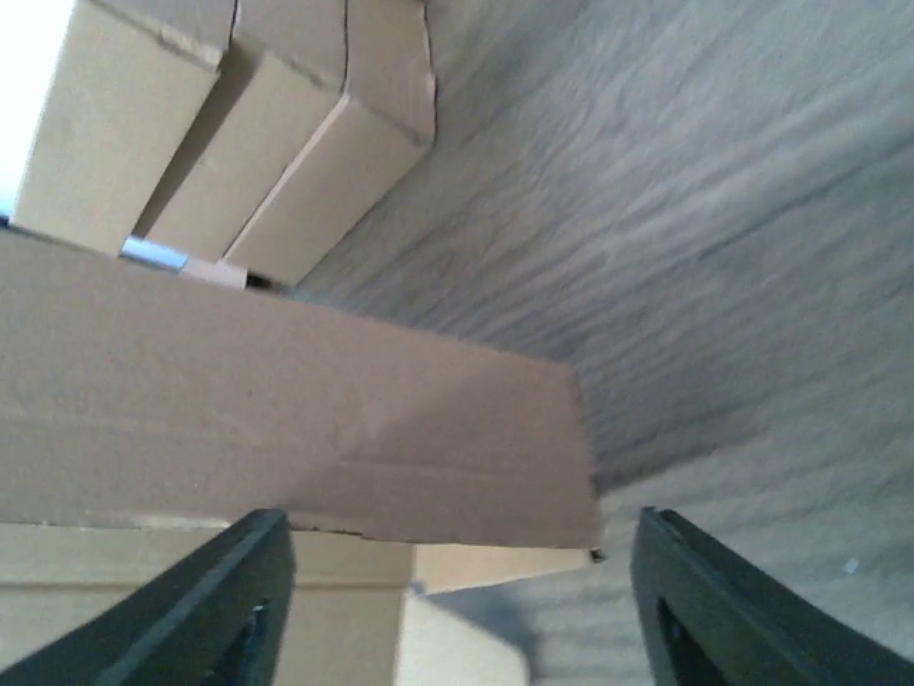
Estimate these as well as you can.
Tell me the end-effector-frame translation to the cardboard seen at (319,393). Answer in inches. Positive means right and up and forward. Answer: -1.2, +0.4, +1.3
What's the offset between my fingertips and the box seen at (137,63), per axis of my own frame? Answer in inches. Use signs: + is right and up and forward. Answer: -6.1, +3.2, +8.6
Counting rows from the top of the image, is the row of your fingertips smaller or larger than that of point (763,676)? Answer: smaller
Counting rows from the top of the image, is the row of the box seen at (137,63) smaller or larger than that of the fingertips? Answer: smaller
